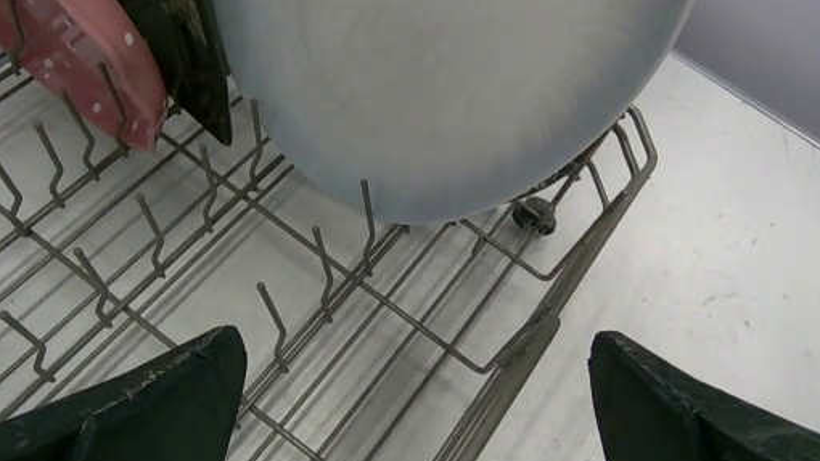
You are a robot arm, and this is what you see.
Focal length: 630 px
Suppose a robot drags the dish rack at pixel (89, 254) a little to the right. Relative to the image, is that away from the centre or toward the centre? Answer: toward the centre
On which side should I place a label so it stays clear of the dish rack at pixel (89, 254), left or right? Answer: right
